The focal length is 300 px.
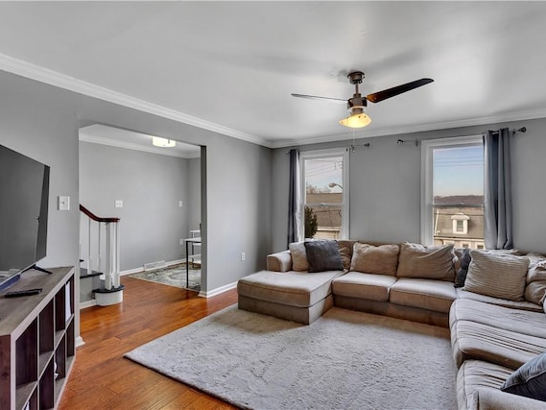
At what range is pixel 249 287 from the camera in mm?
3577

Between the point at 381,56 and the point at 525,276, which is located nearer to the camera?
the point at 381,56

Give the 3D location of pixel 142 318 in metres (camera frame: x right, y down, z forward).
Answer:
(-1.52, 1.32, 3.49)

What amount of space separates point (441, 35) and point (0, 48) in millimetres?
3136

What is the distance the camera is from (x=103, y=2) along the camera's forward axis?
1701 mm

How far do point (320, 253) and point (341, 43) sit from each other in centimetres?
267

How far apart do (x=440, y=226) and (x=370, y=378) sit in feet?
8.91

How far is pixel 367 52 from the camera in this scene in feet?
7.14

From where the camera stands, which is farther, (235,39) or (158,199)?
(158,199)

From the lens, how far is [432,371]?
89.7 inches

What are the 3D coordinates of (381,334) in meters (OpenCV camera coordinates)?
(1.10, 1.31, 2.94)

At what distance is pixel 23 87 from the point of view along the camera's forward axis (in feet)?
8.25

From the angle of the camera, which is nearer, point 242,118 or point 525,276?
point 525,276

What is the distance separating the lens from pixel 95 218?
423cm

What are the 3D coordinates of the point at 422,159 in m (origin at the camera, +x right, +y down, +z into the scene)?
(2.15, -0.65, 4.17)

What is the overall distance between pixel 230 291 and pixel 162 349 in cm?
184

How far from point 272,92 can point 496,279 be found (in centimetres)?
295

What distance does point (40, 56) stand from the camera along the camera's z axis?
7.69 feet

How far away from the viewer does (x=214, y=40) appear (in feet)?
6.80

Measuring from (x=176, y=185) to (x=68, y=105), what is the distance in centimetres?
383

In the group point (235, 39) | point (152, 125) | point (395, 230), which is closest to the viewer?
point (235, 39)

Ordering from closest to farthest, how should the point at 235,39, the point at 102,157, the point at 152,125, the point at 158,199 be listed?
the point at 235,39
the point at 152,125
the point at 102,157
the point at 158,199

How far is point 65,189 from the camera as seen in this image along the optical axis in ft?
9.11
